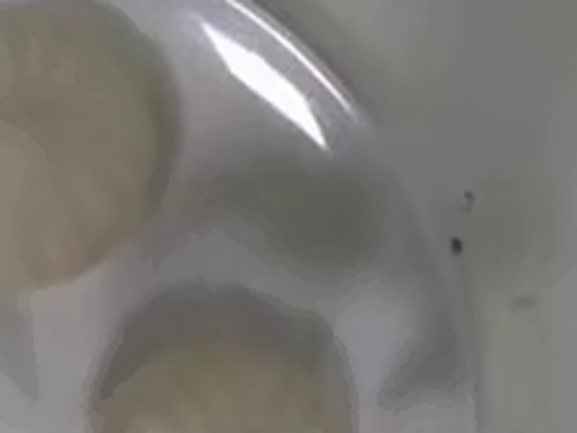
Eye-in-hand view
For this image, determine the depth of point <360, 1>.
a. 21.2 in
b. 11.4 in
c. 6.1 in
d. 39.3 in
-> b
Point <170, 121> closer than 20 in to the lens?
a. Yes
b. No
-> a
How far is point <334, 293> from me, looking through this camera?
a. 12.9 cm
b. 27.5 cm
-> b
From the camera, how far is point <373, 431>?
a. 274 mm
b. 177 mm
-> a
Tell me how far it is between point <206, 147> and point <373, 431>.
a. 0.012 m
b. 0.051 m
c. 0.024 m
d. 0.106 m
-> d
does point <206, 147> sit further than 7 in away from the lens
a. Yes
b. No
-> a
